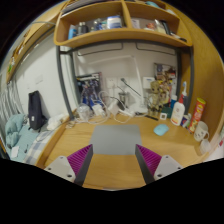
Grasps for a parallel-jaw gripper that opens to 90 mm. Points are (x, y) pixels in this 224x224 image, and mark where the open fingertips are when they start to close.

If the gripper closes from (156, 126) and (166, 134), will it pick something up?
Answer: Yes

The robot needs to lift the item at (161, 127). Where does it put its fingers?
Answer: [[154, 127], [166, 134]]

